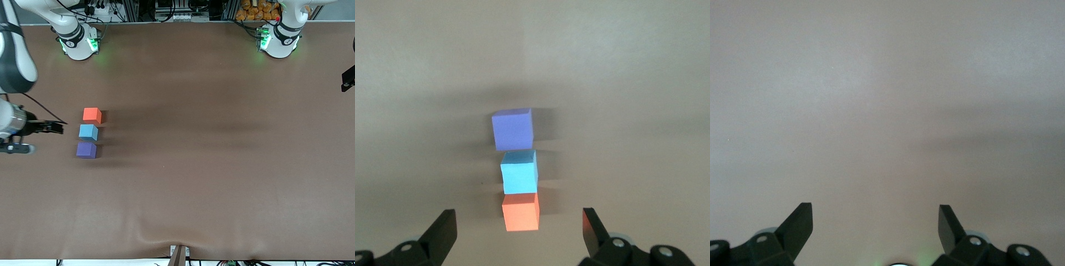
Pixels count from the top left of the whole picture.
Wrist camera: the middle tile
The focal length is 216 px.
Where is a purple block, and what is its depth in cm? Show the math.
Pixel: (513, 128)
Opposite edges: (493, 131), (532, 128)
Apparent size = √((532 - 493)² + (131 - 128)²) = 39 px
Real size ≈ 6.5 cm
Depth = focal length × real size / apparent size = 216 × 6.5 / 39 = 36.0 cm
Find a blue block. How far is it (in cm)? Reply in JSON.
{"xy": [519, 171], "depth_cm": 37.2}
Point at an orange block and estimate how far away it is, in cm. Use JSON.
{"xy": [520, 211], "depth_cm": 39.9}
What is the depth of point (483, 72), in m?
0.385
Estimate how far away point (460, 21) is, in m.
0.361
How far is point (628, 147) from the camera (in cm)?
40.9
